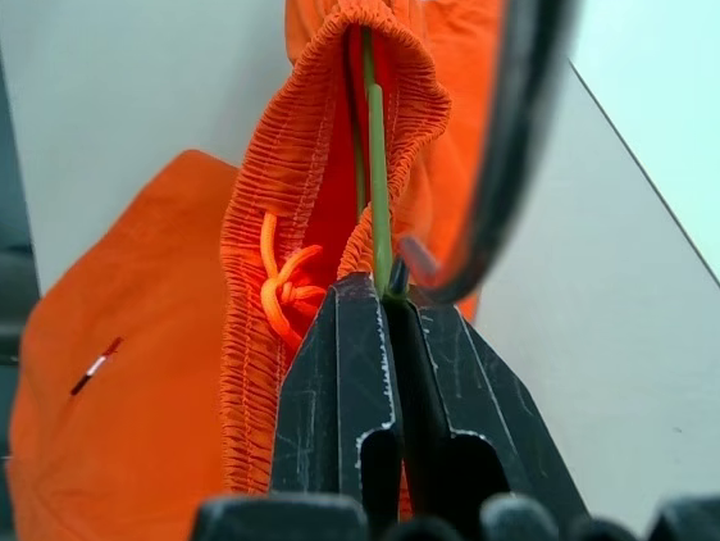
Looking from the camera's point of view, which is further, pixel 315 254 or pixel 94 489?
pixel 94 489

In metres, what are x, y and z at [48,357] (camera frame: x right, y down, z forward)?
(-0.185, 0.051, 0.292)

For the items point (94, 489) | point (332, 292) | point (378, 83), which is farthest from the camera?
point (94, 489)

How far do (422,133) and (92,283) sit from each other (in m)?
0.255

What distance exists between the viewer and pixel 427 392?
0.214ft

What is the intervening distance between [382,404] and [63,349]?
0.295 metres

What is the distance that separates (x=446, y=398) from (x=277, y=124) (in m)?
0.111

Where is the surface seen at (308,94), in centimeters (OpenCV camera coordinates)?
(-1.5, -5.1, 14.4)

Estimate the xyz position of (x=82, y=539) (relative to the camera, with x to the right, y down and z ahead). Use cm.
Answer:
(-14.0, 13.5, 25.0)

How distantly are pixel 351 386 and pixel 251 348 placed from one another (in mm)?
80

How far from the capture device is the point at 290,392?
66mm

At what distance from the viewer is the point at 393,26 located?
132mm

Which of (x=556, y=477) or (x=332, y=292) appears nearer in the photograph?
(x=556, y=477)

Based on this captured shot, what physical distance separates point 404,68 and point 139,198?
0.243 meters

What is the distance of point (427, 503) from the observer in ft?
0.214

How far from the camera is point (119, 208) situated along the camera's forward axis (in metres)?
0.328

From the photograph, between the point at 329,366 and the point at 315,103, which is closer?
the point at 329,366

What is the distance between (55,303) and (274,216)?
0.756 ft

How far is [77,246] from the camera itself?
0.319m

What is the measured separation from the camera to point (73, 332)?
0.979 ft

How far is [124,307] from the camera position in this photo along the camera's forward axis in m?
0.301

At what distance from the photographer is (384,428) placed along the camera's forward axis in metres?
0.058

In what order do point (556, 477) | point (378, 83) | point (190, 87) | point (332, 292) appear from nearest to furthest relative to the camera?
1. point (556, 477)
2. point (332, 292)
3. point (378, 83)
4. point (190, 87)
